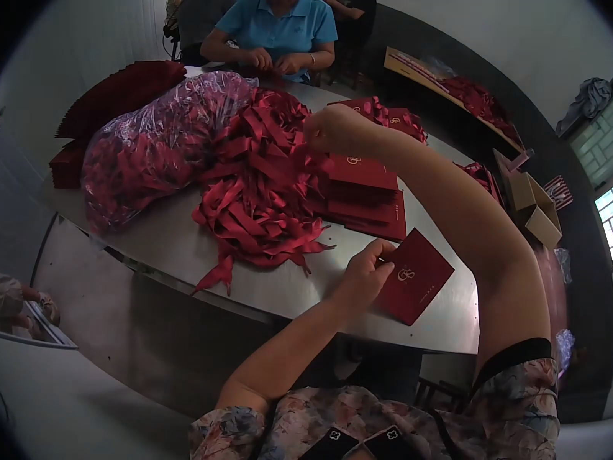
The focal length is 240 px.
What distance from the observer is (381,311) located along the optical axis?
1.317ft

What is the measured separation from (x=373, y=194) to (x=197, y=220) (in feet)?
1.071

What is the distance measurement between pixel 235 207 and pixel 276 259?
114mm

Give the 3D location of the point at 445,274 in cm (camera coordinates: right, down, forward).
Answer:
(26.4, 8.1, 38.5)

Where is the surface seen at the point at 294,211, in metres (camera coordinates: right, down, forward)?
(-0.023, -0.033, 0.431)

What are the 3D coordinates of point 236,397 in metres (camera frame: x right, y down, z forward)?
(-0.112, 0.252, 0.282)

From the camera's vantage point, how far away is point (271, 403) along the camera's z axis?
29.9 cm

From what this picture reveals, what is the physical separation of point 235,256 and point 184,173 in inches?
7.68

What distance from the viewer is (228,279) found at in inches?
14.82

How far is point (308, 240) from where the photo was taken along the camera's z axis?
43.4 cm

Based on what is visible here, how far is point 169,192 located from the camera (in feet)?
1.361

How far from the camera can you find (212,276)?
36.7 cm

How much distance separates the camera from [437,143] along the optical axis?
2.229ft

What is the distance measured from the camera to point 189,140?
0.390 m

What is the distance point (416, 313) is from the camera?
1.295 ft

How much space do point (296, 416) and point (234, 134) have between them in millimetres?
485
